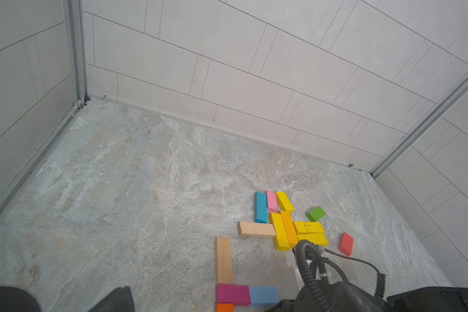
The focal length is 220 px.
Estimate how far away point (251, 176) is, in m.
0.62
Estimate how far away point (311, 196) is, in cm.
65.8
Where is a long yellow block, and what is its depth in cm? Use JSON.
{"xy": [281, 243], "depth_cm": 48.4}
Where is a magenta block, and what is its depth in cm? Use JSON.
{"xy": [234, 294], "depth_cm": 37.3}
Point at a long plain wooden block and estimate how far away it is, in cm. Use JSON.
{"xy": [223, 241], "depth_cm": 43.1}
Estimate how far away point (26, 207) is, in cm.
35.4
